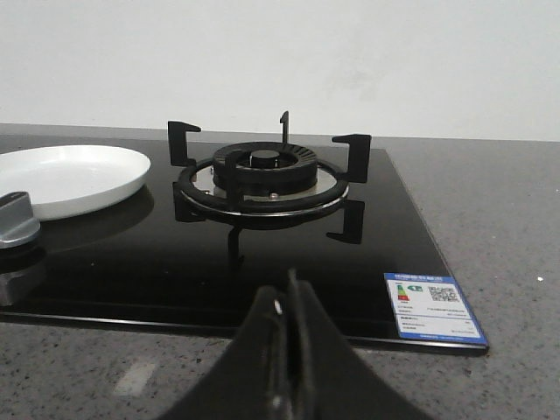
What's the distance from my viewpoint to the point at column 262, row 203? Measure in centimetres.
38.5
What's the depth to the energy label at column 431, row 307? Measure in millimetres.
262
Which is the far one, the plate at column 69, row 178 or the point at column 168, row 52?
point at column 168, row 52
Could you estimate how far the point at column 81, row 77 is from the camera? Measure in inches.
28.2
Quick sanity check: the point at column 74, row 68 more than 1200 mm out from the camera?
no
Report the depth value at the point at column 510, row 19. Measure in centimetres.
62.1
